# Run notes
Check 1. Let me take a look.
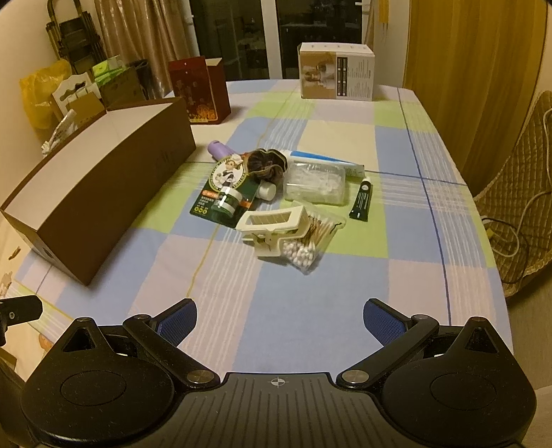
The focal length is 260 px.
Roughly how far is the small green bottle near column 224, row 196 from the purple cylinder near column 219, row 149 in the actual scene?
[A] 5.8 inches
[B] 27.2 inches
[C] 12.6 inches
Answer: A
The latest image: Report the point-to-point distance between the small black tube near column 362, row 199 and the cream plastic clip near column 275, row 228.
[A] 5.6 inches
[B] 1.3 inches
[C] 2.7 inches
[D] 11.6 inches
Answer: A
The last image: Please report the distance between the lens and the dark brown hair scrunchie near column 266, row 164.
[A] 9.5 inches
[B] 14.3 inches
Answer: B
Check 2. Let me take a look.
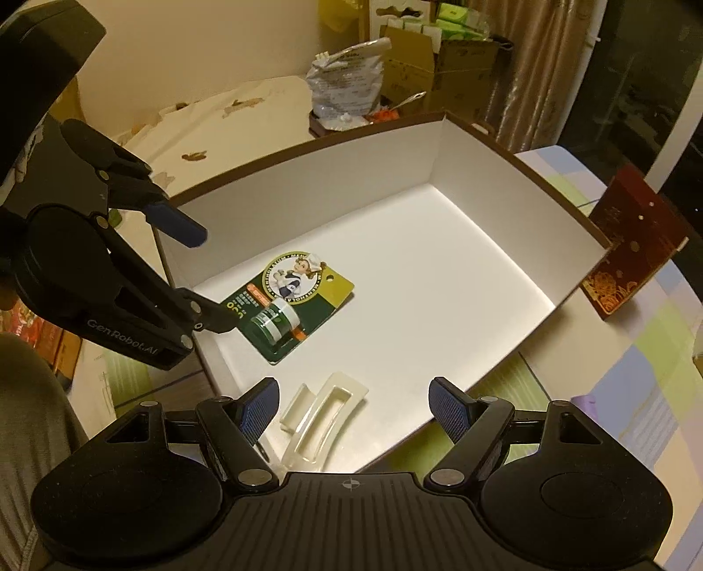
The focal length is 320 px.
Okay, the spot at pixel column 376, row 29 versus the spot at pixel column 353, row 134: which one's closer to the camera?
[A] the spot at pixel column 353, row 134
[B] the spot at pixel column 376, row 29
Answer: A
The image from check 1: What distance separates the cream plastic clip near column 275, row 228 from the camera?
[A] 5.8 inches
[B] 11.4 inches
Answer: B
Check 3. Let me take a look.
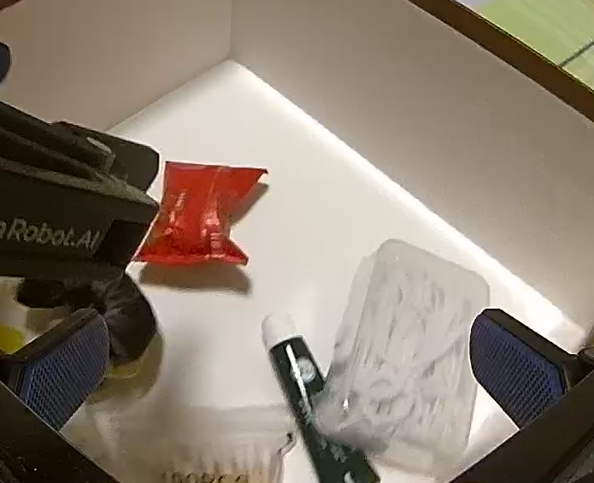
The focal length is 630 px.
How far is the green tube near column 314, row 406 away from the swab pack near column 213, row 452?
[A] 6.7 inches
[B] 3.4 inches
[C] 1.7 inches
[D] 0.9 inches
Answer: C
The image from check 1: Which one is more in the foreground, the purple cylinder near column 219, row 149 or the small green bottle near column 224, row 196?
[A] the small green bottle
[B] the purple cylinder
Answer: A
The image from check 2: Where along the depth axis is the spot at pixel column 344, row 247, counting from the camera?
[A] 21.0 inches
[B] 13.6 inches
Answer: B
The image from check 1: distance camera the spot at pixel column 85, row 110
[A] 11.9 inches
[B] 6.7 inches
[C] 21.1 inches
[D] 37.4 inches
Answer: D
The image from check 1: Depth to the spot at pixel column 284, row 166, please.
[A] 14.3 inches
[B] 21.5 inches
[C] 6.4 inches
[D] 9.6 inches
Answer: A
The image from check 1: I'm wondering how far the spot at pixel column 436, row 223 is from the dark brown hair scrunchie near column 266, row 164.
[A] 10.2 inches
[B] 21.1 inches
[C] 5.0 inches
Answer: A
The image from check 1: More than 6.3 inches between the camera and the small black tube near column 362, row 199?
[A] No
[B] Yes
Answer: B
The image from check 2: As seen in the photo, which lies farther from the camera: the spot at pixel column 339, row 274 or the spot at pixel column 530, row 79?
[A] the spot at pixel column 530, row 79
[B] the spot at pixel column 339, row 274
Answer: A
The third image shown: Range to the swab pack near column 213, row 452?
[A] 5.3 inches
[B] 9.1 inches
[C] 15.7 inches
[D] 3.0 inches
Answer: B
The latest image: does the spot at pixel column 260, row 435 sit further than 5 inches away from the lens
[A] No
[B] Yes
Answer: B
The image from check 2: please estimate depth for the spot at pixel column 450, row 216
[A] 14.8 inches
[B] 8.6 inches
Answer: A
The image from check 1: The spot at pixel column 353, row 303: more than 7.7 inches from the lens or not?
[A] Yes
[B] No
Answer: A
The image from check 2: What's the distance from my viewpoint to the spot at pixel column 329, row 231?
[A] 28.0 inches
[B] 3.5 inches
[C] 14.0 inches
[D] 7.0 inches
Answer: C
